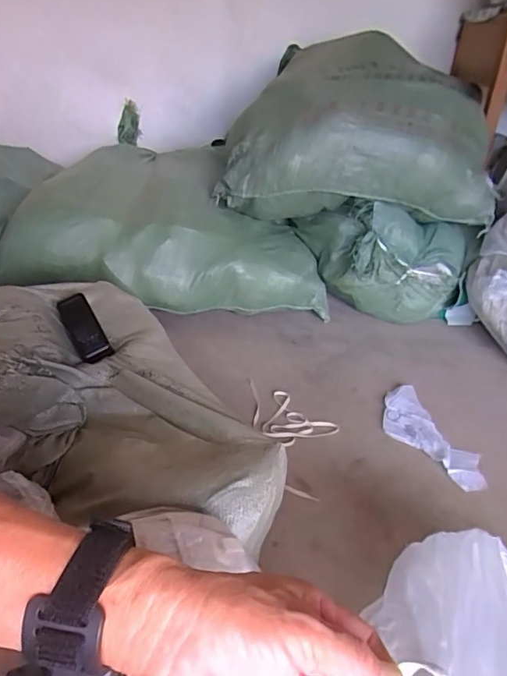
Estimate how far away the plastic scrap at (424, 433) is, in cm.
102.9
